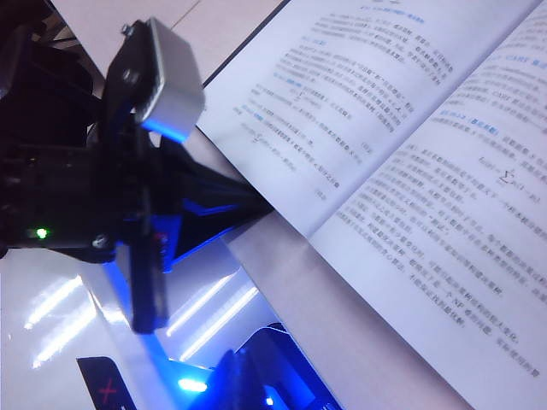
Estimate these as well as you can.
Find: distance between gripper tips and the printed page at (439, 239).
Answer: ~14.7 centimetres
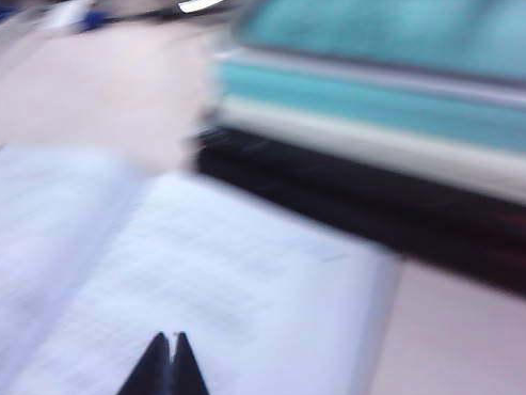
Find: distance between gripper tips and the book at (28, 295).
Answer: ~28.9 centimetres
